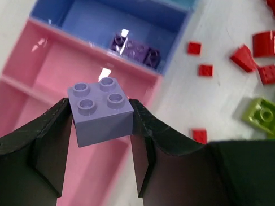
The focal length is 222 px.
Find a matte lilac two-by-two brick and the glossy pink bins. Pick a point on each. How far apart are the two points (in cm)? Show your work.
Matte lilac two-by-two brick: pixel (97, 109), depth ~ 12.4 cm
Glossy pink bins: pixel (67, 62), depth ~ 31.2 cm
Gap across the image ~ 6.6 cm
Depth gap = 31.2 - 12.4 = 18.8 cm
Straight-line distance = sqrt(gap across the image**2 + depth gap**2) = sqrt(6.6**2 + 18.8**2) = 19.9 cm
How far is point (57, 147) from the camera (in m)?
0.107
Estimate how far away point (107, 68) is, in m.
0.303
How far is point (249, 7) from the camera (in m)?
0.292
